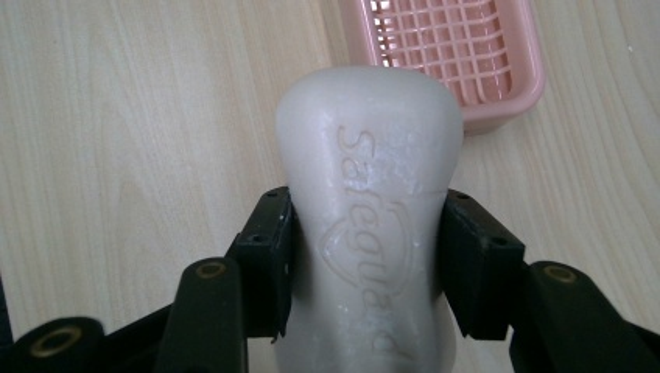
the soap at 366,226 depth estimate ... 3 inches
pixel 332,176 depth estimate ... 3 inches
pixel 301,28 depth estimate ... 7 inches
pixel 265,80 depth estimate ... 7 inches
pixel 254,319 depth estimate ... 3 inches
pixel 324,311 depth estimate ... 3 inches
pixel 117,285 range from camera ... 7 inches
